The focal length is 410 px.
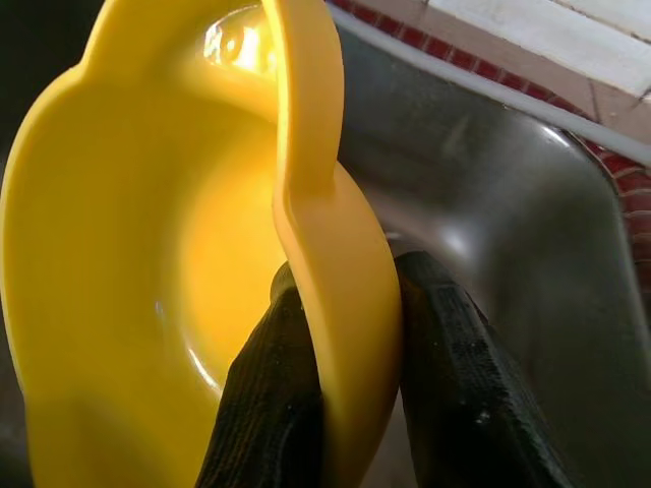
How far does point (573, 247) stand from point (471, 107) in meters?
0.115

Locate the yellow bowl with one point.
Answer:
(132,254)

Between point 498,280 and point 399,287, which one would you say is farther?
point 498,280

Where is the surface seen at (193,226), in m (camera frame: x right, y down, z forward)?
(-0.044, -0.004, 0.136)

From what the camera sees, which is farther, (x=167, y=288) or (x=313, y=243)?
(x=167, y=288)

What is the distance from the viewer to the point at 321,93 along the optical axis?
0.063 m

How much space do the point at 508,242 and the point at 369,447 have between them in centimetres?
28.0

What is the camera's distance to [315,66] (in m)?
0.062

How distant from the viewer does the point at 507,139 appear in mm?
288

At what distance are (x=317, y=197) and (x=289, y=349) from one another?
2.3cm

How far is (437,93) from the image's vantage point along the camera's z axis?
0.943 feet

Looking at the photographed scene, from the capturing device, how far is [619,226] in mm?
230

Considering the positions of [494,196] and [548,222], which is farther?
[494,196]

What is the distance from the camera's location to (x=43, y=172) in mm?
106

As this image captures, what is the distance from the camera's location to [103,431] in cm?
12.9

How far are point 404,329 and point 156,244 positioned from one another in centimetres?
9.8

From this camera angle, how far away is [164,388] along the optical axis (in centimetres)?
14.1

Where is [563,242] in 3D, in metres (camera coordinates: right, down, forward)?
(0.154, 0.002, 0.263)
